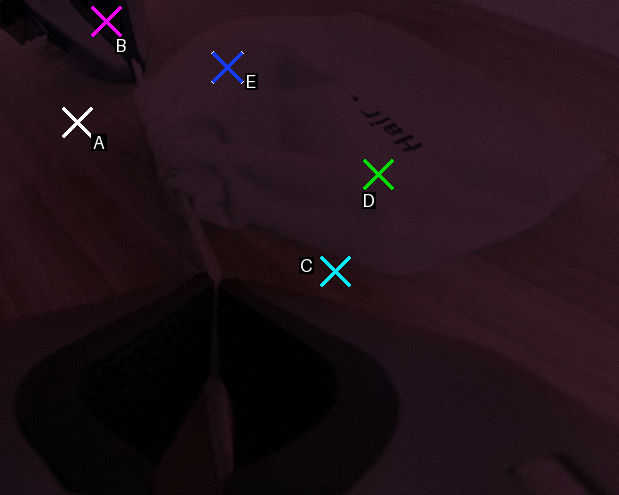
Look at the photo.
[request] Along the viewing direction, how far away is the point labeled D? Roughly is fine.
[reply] 15 cm or so.
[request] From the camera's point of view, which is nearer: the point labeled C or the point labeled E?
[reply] The nearer one is the point labeled C.
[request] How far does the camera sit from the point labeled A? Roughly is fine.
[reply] Maybe 16 cm.
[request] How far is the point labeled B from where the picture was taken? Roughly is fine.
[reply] Estimated at 17 cm.
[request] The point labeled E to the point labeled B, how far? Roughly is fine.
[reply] roughly 13 cm
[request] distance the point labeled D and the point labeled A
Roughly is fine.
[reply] Around 19 cm, point to point.
